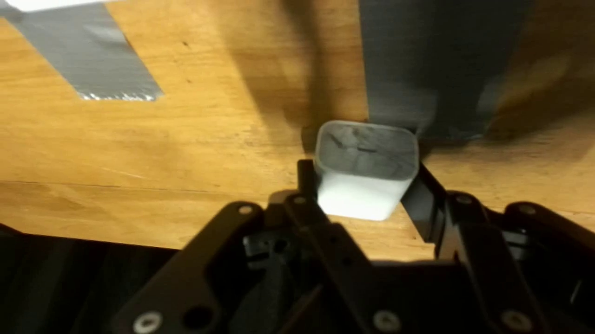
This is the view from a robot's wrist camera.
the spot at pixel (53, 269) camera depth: 0.487 m
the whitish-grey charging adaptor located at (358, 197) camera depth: 0.151 m
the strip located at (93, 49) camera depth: 0.140 m
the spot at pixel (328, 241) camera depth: 0.091 m
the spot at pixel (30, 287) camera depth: 0.477 m
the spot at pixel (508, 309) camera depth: 0.069 m
